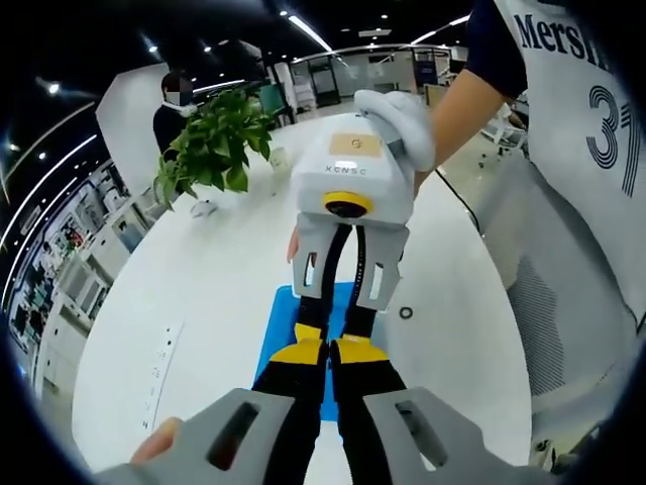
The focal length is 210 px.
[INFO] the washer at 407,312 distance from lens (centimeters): 27
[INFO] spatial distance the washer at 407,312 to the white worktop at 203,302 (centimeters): 37
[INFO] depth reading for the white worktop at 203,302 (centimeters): 37
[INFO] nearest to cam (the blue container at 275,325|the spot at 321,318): spot at 321,318
